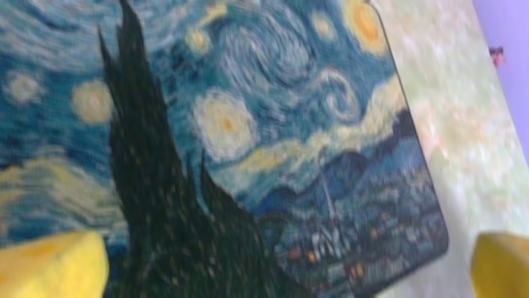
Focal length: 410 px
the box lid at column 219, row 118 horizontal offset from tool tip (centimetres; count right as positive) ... -2.9
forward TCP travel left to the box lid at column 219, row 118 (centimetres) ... 7.8
